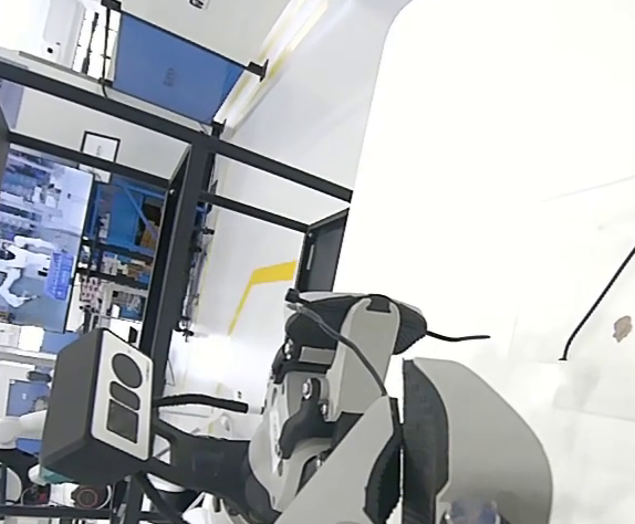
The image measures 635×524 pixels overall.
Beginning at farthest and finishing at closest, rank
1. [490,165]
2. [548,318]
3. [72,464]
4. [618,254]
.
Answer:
1. [490,165]
2. [548,318]
3. [618,254]
4. [72,464]

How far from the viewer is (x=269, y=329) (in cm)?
299.4

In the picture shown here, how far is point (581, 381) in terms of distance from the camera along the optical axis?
284 mm

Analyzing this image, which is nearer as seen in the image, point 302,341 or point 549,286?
point 302,341

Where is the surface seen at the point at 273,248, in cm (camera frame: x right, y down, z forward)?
(-30.2, -3.1, 332.3)

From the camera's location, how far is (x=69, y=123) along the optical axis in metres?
4.300

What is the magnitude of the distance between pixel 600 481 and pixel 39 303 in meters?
4.374

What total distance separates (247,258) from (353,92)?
4.672ft

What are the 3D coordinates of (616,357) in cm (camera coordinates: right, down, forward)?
(15.7, 5.2, 26.8)

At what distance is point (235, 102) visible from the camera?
4.870 metres

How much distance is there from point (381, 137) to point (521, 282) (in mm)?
346

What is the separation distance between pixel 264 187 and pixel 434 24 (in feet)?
10.159

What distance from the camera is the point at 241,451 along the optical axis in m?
0.299

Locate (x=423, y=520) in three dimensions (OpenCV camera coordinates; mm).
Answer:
(18, 50, 94)

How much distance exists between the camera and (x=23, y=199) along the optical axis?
4.015m

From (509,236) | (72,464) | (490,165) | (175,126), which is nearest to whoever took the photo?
(72,464)

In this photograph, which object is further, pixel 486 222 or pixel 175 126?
pixel 175 126

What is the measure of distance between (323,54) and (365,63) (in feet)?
2.593

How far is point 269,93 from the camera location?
14.314 ft

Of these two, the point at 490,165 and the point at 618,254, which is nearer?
the point at 618,254

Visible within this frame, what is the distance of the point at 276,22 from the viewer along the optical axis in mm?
4103

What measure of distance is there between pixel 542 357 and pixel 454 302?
0.384 feet

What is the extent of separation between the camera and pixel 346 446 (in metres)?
0.106
